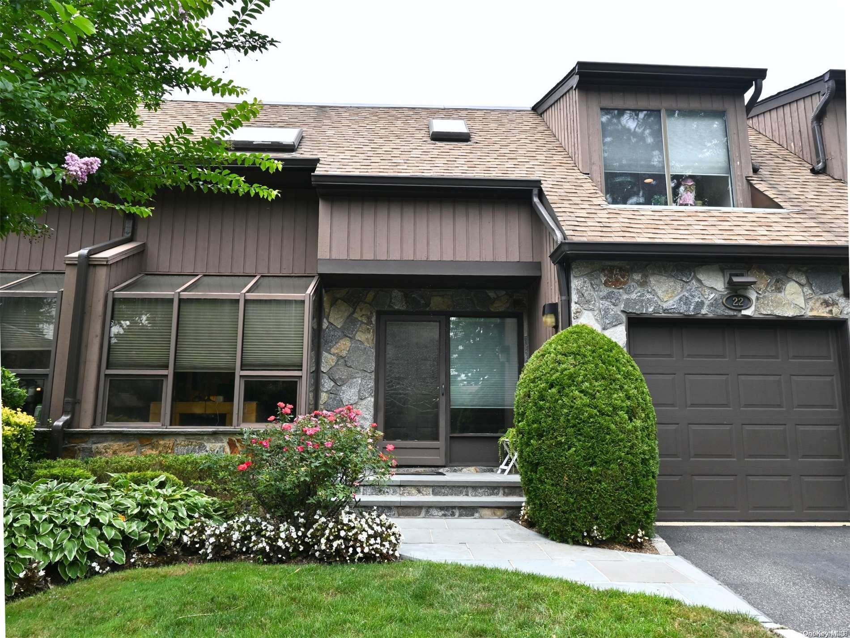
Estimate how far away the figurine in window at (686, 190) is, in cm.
743.4
